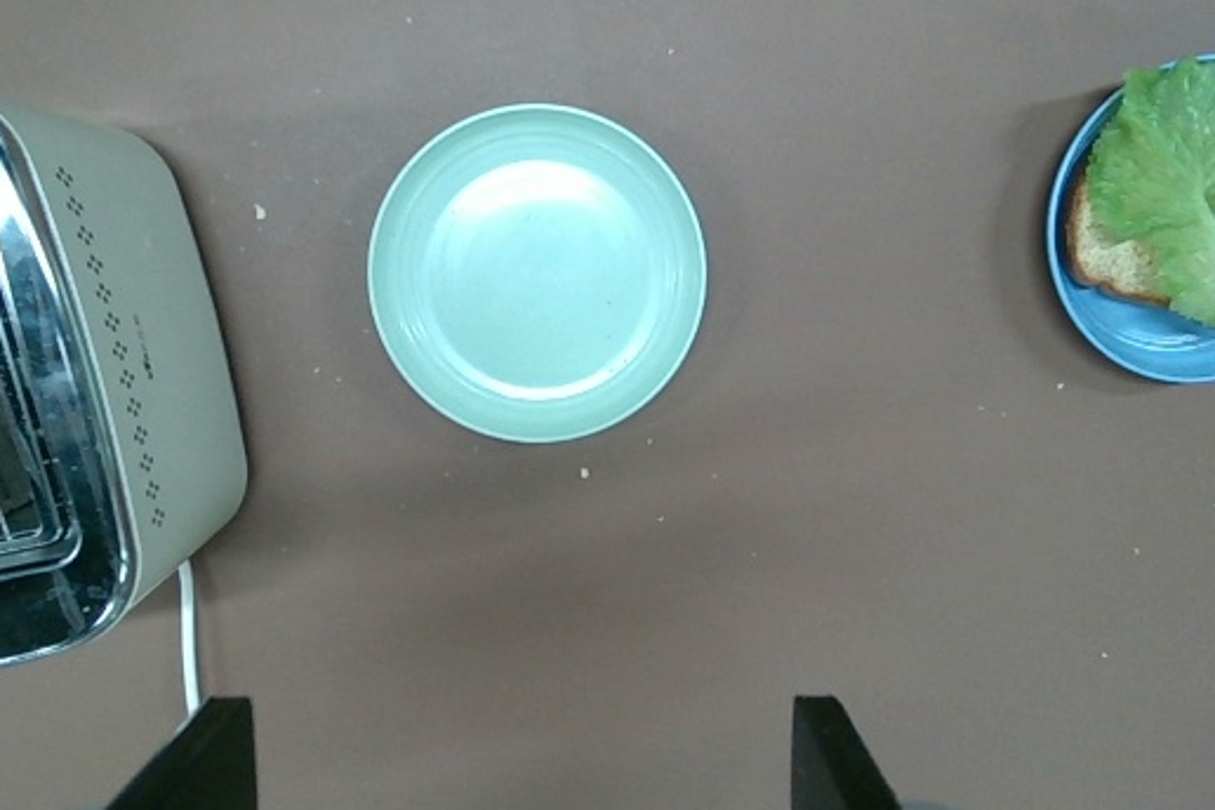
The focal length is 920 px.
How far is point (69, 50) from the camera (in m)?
0.53
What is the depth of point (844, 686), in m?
0.61
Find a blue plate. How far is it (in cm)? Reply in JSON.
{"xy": [1154, 342], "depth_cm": 57.3}
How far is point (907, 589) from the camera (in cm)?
60.2
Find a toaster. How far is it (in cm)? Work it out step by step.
Location: (15, 255)
Opposite edges: (35, 111), (35, 655)
Size in pixels = 655 - 111 = 544 px
Actual size ≈ 23.8 cm
Depth = focal length · actual size / size in pixels = 920 · 23.8 / 544 = 40.2 cm
